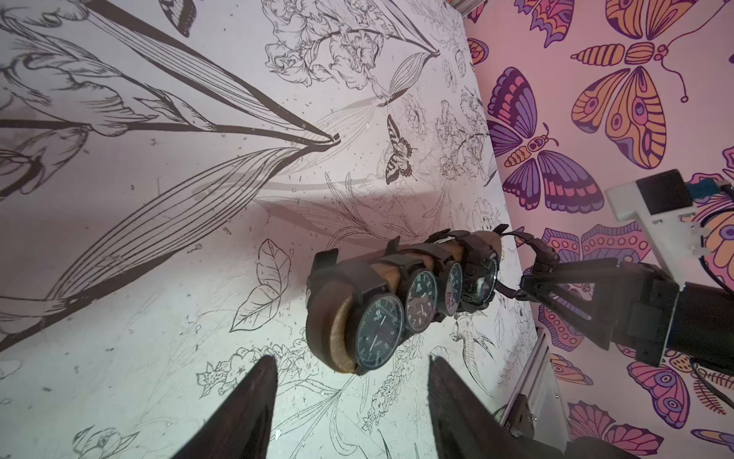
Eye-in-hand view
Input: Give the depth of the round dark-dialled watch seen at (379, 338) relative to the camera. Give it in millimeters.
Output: approximately 147 mm
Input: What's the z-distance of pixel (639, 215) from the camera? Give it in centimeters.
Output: approximately 22.7 cm
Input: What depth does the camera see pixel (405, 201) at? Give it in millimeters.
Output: approximately 333 mm
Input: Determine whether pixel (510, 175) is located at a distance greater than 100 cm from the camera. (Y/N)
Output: N
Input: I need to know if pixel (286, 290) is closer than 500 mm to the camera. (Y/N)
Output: Y
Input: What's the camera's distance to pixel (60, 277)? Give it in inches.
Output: approximately 5.1 in
